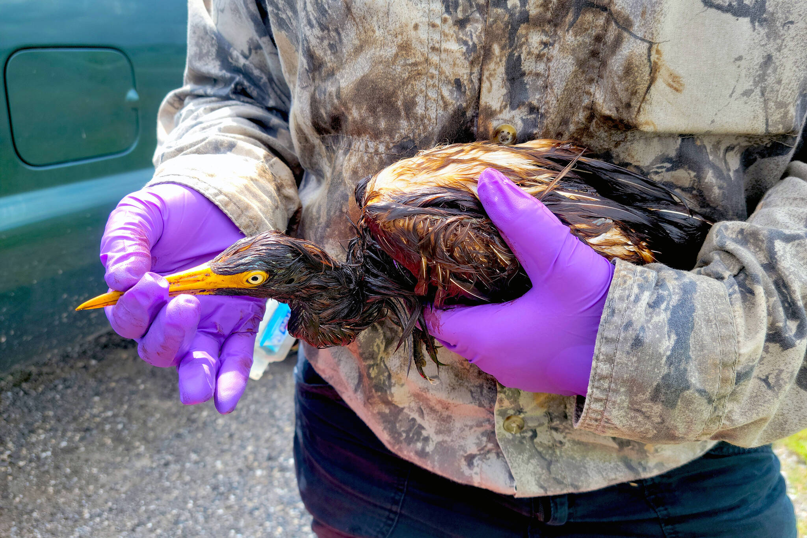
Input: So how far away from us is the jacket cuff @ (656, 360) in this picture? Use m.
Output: Approx. 0.40 m.
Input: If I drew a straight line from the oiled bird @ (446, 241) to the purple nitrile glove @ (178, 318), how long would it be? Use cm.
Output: Approx. 17 cm.
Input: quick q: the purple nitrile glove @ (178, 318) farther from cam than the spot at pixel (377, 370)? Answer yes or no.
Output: No.
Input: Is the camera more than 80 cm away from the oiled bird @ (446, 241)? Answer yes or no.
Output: No.
